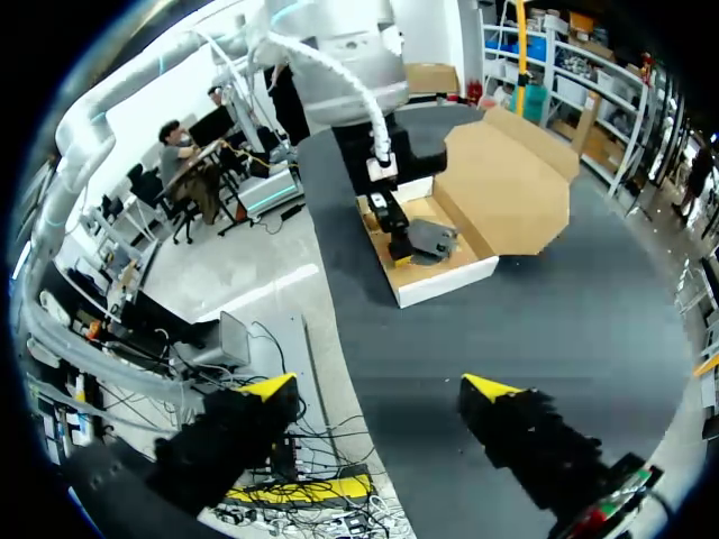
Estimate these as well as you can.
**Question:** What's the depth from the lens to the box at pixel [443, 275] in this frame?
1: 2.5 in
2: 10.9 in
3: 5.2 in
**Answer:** 2

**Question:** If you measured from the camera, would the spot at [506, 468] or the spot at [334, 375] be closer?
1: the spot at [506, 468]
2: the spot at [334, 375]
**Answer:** 1

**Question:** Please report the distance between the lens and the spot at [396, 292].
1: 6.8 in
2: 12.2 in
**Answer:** 2

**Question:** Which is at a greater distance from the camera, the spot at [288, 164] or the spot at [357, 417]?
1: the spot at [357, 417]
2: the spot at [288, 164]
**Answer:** 2

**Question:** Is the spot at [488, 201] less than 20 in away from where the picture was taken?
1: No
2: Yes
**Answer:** 2

